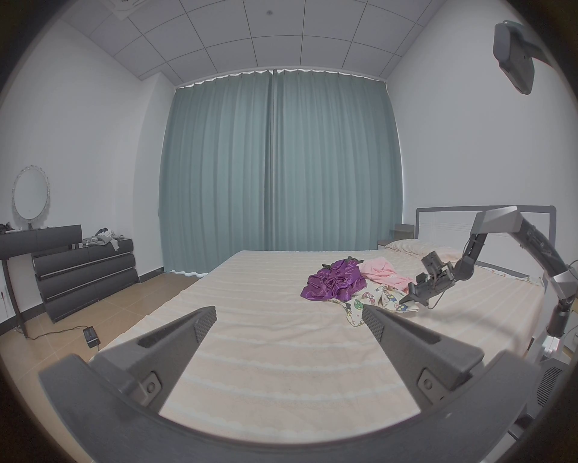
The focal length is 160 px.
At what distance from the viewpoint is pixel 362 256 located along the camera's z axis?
1242mm

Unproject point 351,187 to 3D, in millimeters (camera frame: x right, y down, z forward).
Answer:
(757, -513, 1742)

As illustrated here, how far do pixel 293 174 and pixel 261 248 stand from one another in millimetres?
936

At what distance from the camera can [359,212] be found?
5.819 feet

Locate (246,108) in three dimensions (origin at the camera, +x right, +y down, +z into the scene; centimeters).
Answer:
(-53.6, -158.2, 165.1)

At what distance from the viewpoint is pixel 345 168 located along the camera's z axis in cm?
172.0

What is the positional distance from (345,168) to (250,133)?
4.003 feet

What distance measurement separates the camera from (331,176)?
68.15 inches

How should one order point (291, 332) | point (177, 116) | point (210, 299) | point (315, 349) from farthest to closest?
point (177, 116)
point (210, 299)
point (291, 332)
point (315, 349)

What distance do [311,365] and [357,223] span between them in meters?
1.74

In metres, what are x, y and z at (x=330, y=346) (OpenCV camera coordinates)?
(0.109, 0.297, 0.339)

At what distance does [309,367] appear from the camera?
27.7cm

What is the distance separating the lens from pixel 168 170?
1737mm

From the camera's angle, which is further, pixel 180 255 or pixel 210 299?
pixel 180 255

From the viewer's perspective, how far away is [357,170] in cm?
172.3

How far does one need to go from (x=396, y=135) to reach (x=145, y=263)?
12.247ft

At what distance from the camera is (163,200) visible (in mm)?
1767

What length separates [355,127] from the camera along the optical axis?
1.67 m

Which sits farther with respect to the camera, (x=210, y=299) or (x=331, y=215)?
(x=331, y=215)

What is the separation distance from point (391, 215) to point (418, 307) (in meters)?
1.68

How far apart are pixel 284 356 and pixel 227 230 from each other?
1.70 meters

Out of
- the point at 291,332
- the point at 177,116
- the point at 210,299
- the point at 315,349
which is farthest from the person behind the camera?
the point at 177,116

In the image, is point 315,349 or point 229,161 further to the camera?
point 229,161
